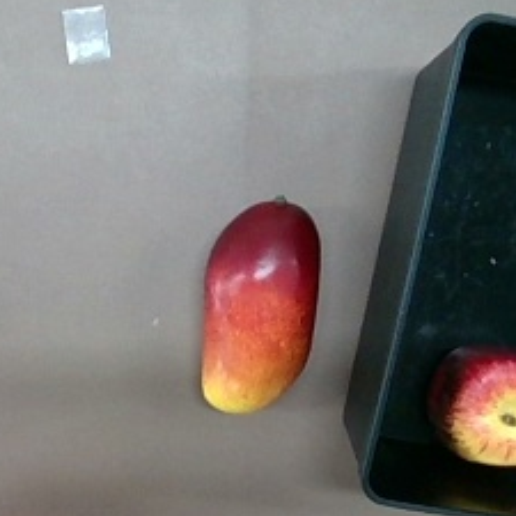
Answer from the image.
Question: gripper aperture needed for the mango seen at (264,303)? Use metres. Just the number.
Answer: 0.060

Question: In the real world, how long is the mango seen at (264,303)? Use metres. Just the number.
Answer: 0.115

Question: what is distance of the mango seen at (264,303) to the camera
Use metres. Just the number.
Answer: 0.474

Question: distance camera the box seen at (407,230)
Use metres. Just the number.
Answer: 0.448

